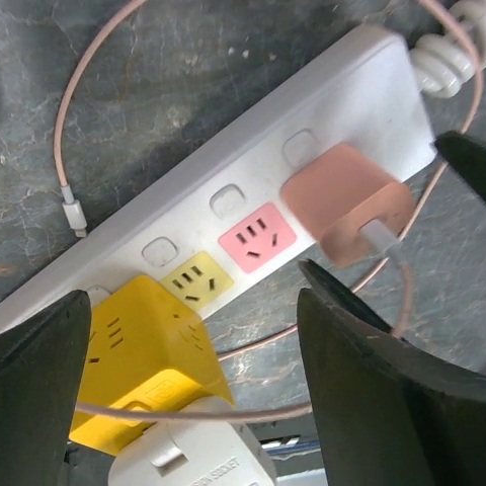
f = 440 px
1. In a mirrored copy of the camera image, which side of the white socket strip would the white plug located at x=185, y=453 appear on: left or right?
Right
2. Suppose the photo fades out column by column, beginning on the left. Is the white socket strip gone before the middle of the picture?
No
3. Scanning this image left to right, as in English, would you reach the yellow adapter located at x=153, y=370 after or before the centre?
Before
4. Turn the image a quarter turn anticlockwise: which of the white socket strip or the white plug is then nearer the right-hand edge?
The white plug
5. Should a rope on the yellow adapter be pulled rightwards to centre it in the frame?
Yes
